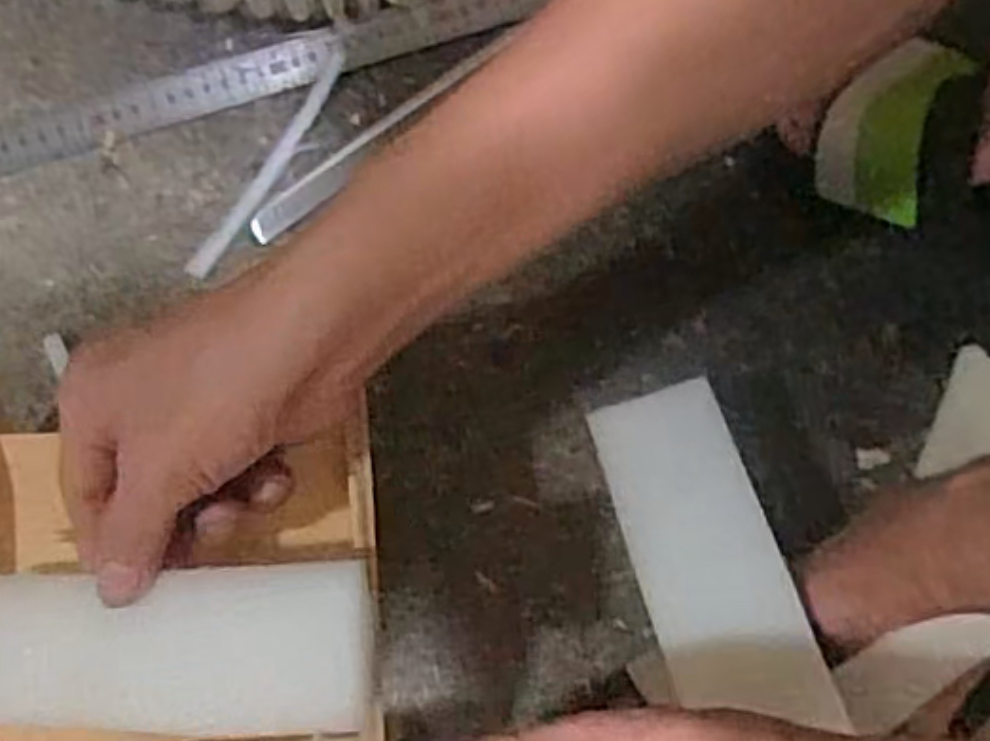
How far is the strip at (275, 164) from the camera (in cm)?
56.6
